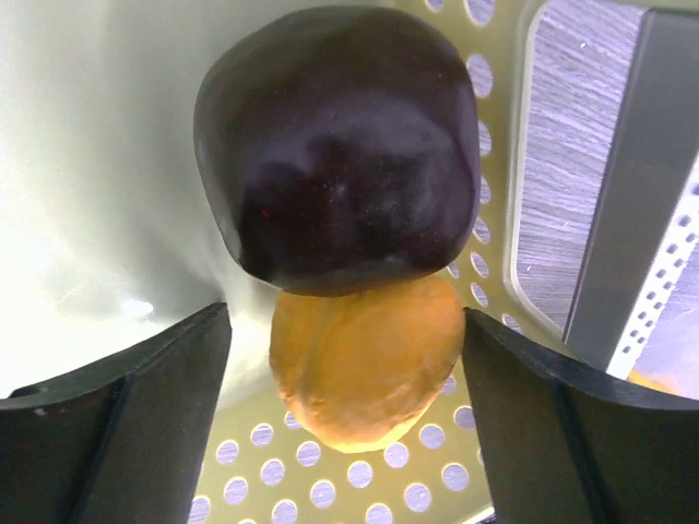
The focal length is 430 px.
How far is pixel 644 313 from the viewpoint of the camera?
86mm

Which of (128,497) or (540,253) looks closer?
(128,497)

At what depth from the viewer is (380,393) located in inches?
4.31

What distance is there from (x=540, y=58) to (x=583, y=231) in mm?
105

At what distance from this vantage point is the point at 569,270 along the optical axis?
8.99 inches

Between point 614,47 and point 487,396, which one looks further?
point 614,47

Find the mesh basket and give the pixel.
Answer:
(360, 471)

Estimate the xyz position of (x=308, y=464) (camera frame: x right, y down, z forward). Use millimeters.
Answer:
(-16, 76, 161)

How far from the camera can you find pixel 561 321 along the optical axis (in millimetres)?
264

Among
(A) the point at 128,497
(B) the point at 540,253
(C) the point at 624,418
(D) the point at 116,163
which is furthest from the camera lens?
(B) the point at 540,253

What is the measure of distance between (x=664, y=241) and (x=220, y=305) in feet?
0.397

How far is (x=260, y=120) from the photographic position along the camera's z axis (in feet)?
0.241

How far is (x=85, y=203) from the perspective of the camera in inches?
4.30

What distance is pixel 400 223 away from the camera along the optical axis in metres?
0.080

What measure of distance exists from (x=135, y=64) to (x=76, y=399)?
0.072m

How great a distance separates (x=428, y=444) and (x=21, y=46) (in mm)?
163

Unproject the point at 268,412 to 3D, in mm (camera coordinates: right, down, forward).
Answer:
(-34, 61, 177)

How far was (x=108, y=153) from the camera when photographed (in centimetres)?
10.4
